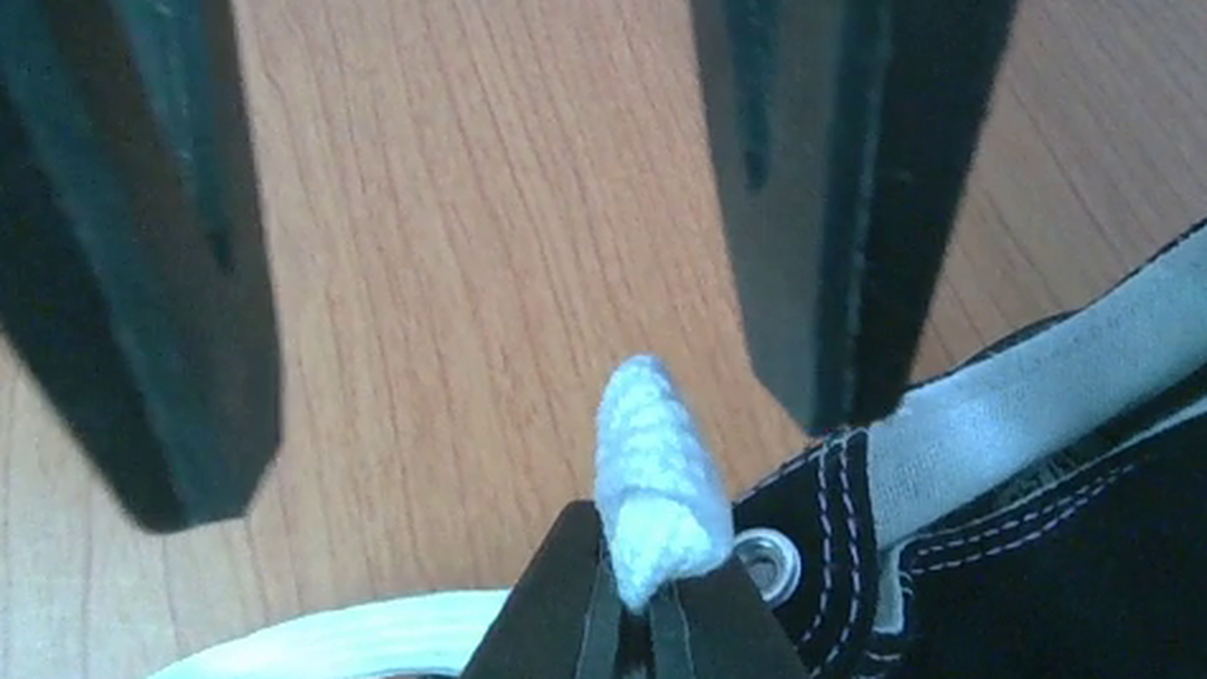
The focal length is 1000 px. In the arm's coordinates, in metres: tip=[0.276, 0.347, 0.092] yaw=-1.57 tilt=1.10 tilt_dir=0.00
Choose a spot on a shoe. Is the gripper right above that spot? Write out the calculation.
Shoe: at (1058, 578)
Going straight down, the gripper lands at: (632, 554)
Offset right in the picture ≈ 0.058 m
Offset up in the picture ≈ 0.010 m, after correcting for the viewing angle (in raw pixels, the point is below the landing spot)
Picture right, in the arm's axes = (cos(yaw), sin(yaw)) = (cos(-1.57), sin(-1.57)) = (0.001, -1.000)
Picture up, in the arm's axes = (-sin(yaw), cos(yaw)) = (1.000, 0.001)
Move = offset right · picture right + offset up · picture up = 0.058 · (0.001, -1.000) + 0.010 · (1.000, 0.001) = (0.010, -0.058) m
Target = tip + move = (0.276, 0.347) + (0.010, -0.058) = (0.286, 0.289) m
Length of the move = √(0.010² + (-0.058)²) = 0.059 m
Lined up (within 0.02 m)? 0.059 ≥ 0.02, so no
